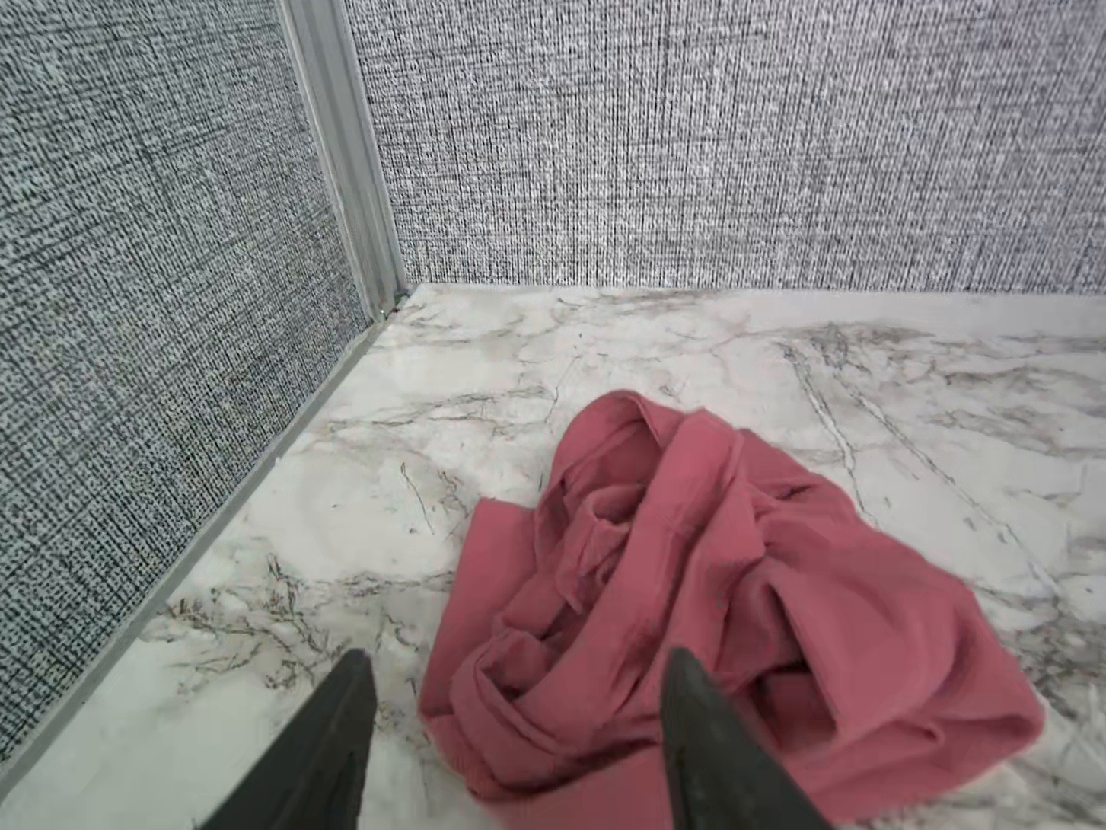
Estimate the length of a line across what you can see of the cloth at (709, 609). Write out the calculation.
Physical size ≈ 19.4 cm
Edge pixels: (446, 609), (979, 609)
Size in the image = 979 − 446 = 533 px
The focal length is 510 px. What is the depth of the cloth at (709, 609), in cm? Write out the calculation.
Distance from the camera = focal length × physical size / size in the image = 510 × 19.4 / 533 = 18.6 cm
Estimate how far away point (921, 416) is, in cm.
31.1
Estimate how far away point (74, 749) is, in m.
0.217
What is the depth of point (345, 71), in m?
0.459
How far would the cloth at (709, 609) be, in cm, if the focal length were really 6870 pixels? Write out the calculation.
Distance from the camera = focal length × physical size / size in the image = 6870 × 19.4 / 533 = 250.1 cm
